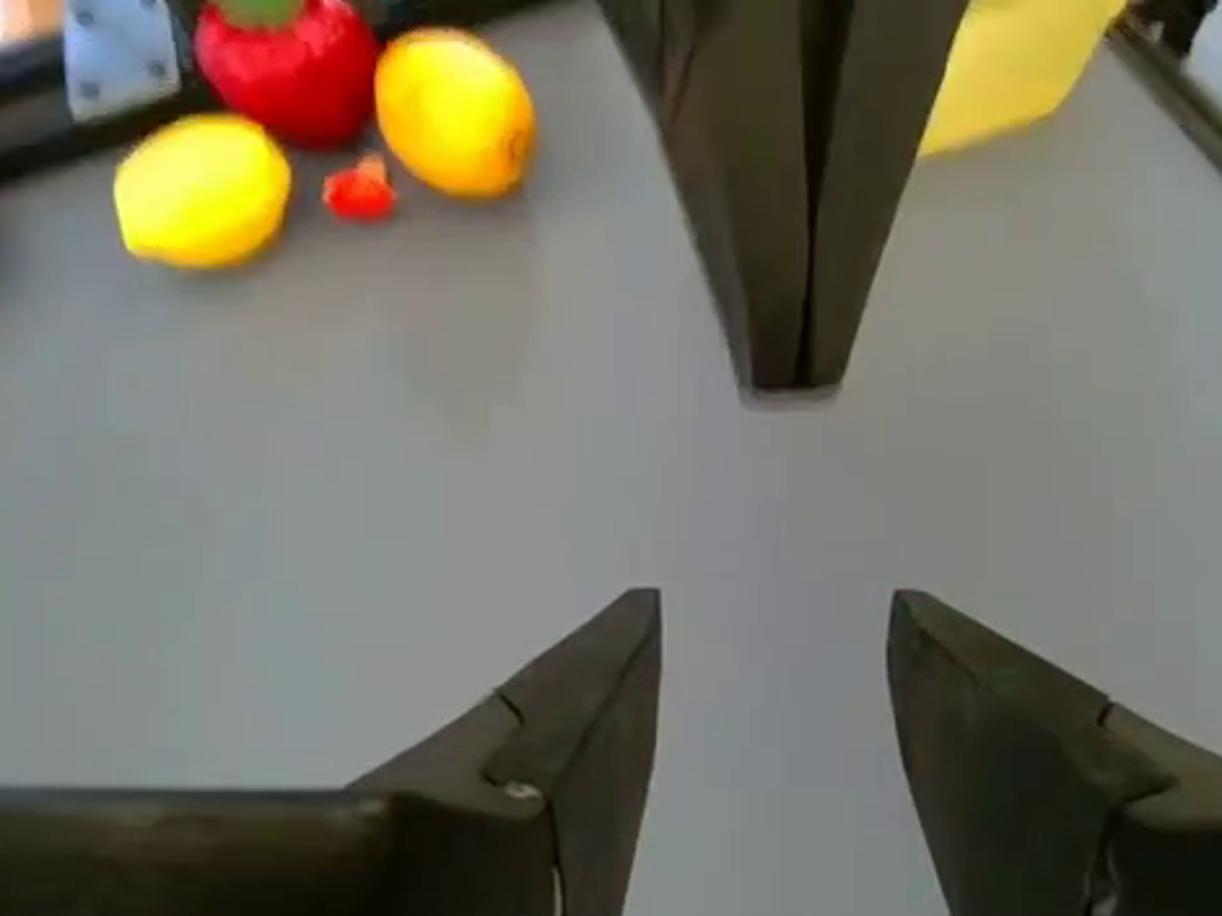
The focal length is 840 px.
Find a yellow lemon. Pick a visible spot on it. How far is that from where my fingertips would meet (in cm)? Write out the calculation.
Where the fingertips would meet: at (783, 623), depth ≈ 11.0 cm
Yellow lemon: at (206, 172), depth ≈ 32.3 cm
Forward = object depth − fingertip depth = 32.3 − 11.0 = 21.3 cm
Right of the fingertips ≈ -20.4 cm
Down from the fingertips ≈ -13.7 cm
Straight-line distance = √(forward² + right² + down²) = √(21.3² + (-20.4)² + (-13.7)²) = 32.5 cm
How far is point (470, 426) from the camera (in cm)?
31.5
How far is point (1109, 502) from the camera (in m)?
0.287
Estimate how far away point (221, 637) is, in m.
0.286
